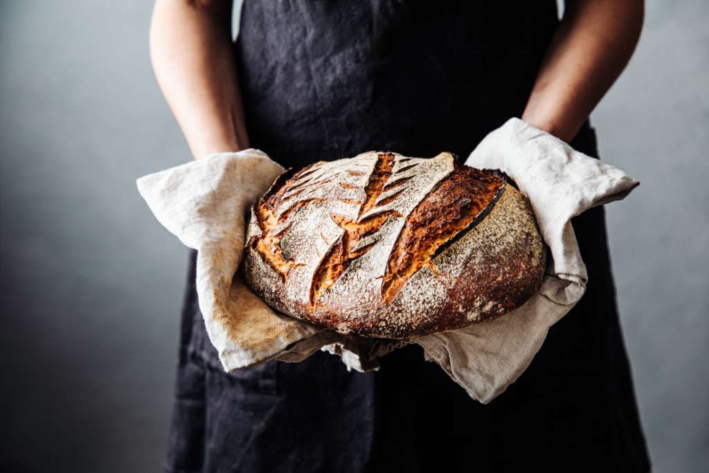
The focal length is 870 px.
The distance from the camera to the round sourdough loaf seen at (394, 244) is 0.80 m.
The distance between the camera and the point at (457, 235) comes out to 0.80 m.
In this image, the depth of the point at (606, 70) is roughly 1.02 m.
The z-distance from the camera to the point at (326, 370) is 1.09 m.
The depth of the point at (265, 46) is 1.10 m.
